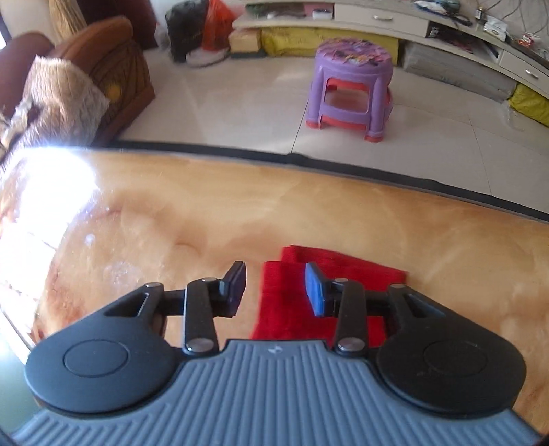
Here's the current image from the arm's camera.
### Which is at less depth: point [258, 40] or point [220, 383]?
point [220, 383]

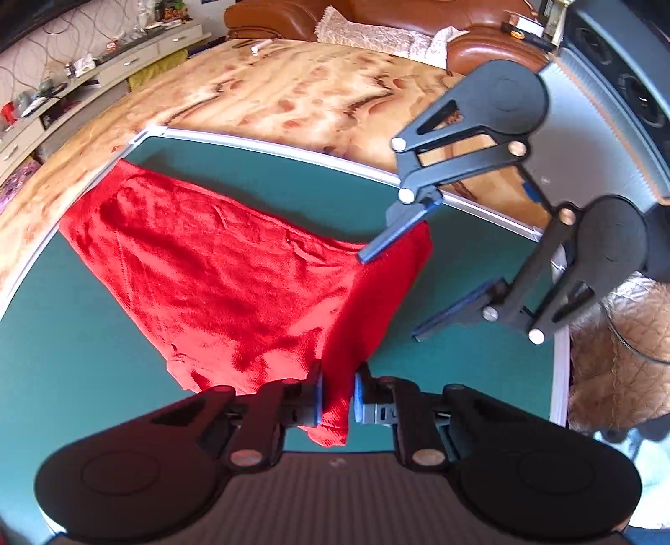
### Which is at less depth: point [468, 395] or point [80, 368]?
point [468, 395]

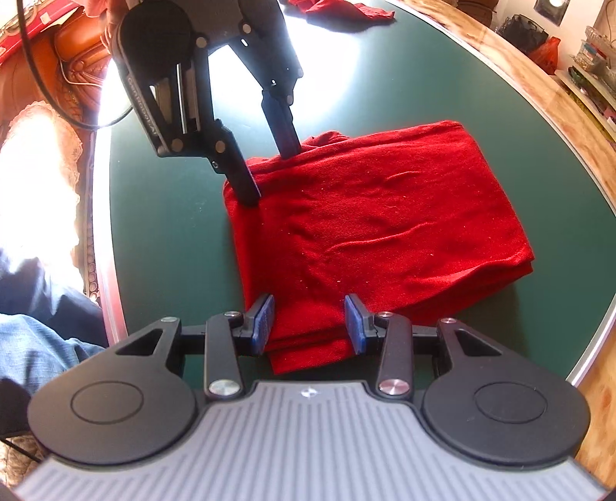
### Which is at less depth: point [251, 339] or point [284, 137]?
point [251, 339]

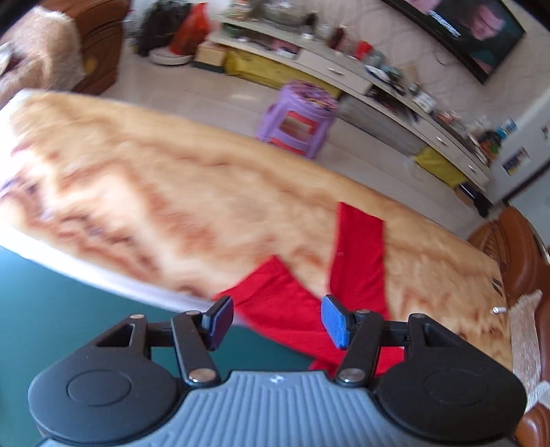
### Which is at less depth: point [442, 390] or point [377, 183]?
point [442, 390]

